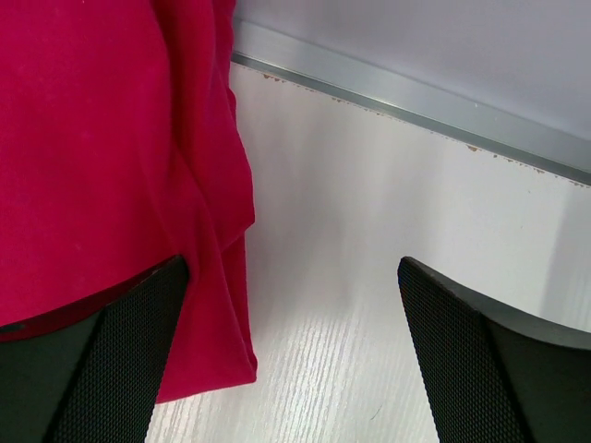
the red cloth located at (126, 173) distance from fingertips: 0.077 m
